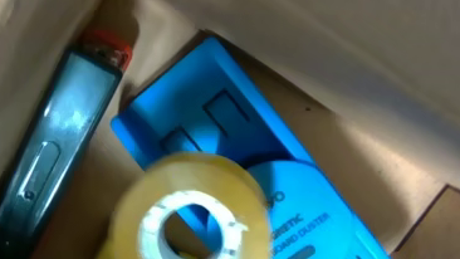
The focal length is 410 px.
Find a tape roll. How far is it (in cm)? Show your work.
Location: (192, 179)
Endpoints: (111, 235), (269, 235)
Apparent size = 269 - 111 = 158 px
True size ≈ 5.0 cm
Distance from the camera = focal length * true size / apparent size = 410 * 5.0 / 158 = 13.0 cm
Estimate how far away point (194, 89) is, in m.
0.15
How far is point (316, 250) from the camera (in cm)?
15.4
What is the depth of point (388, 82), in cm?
8.6
